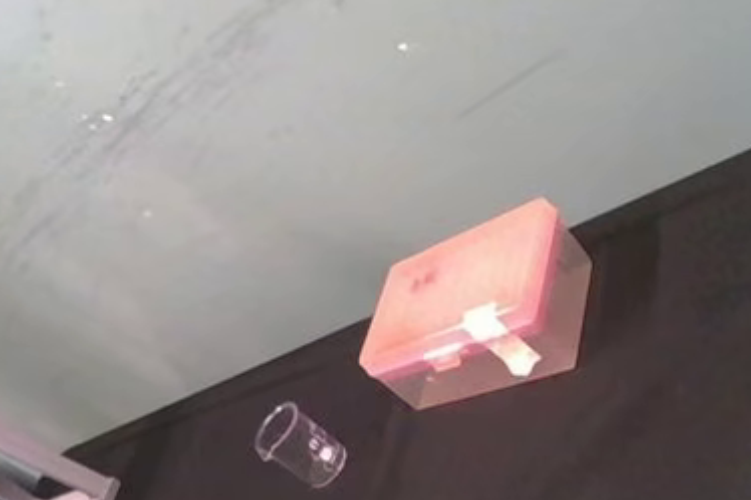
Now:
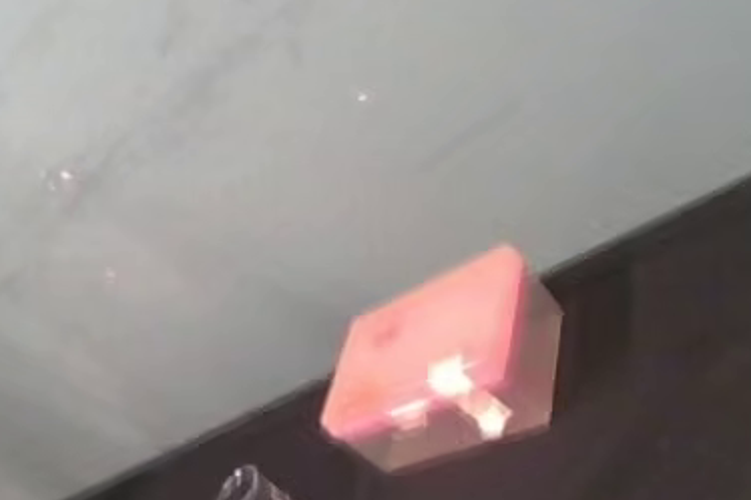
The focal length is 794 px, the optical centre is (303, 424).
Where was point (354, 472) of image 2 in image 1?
[387, 410]
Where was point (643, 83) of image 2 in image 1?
[683, 37]
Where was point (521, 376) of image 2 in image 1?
[550, 322]
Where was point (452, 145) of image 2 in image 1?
[490, 96]
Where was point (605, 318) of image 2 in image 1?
[632, 270]
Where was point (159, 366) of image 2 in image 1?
[192, 308]
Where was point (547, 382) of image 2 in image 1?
[574, 329]
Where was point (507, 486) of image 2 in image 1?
[532, 425]
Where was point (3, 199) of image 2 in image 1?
[45, 139]
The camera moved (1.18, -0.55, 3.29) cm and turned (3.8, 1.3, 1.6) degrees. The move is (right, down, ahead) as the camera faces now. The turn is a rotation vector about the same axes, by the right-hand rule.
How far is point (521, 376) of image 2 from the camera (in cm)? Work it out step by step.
In image 1: (550, 322)
Lens distortion: small
With the camera's turn undone = (550, 322) rotated by (-3.8, -1.3, -1.6) degrees = (527, 369)
Shift in y = 369 - 376 = -7 px, too small to triangulate
Depth ≈ 38.0 cm
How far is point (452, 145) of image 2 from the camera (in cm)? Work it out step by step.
In image 1: (490, 96)
Lens distortion: small
With the camera's turn undone = (490, 96) rotated by (-3.8, -1.3, -1.6) degrees = (459, 153)
Shift in y = 153 - 145 = 8 px, too small to triangulate
Depth ≈ 72.7 cm
